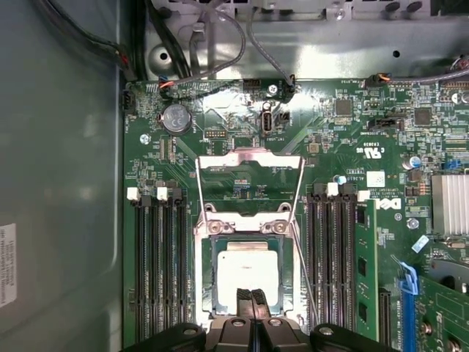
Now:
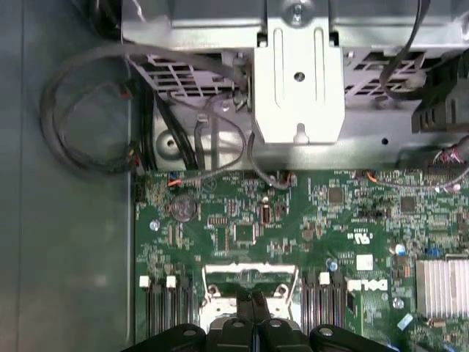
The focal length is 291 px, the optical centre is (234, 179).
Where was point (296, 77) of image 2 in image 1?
out of view
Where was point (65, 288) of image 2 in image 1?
[35, 153]
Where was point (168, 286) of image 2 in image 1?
[159, 198]
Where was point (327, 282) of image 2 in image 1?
[336, 193]
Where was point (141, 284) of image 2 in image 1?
[129, 197]
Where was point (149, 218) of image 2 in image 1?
[140, 131]
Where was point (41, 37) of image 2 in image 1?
out of view
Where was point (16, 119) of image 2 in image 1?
out of view
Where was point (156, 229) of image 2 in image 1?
[147, 143]
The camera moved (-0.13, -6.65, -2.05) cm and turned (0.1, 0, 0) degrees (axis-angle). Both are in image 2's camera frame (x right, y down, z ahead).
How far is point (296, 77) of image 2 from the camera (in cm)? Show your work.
Match in image 1: out of view, so can't triangulate
Depth by eye ~ 15.6 cm
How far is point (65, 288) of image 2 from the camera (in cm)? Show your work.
Match in image 1: (35, 153)
Lens distortion: small
Corrected for the turn = (35, 153) rotated by (-0.1, 0, 0) degrees = (35, 154)
Parallax in y = 154 - 288 = -134 px
Pixels from centre = 154 - 179 = -25 px
Depth = (focal length * move down - pixels from centre * move ahead) / parallax = (291 * (-6.65) - (-25) * (-2.05)) / (-134) = (-1935.15 - 51.25) / (-134) = -1986.4 / (-134) = 14.8 cm
